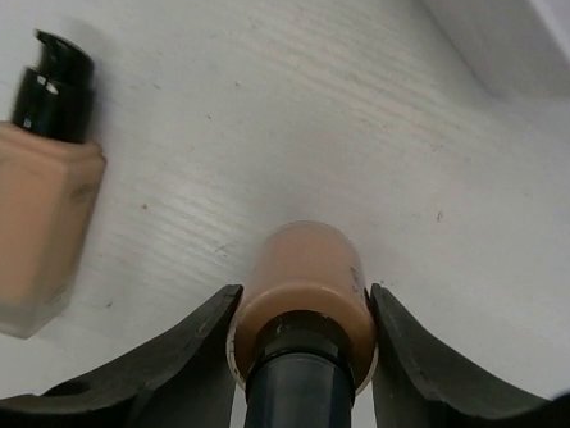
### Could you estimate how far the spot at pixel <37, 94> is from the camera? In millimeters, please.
Looks like 182 millimeters.

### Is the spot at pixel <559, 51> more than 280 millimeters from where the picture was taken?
No

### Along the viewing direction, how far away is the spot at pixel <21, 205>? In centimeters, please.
18.6 centimeters from the camera.

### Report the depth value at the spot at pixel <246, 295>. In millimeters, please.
Estimated at 121 millimeters.

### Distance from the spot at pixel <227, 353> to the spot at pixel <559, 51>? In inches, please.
Best guess: 4.7 inches.

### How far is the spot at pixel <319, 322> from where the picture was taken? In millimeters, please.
Roughly 109 millimeters from the viewpoint.

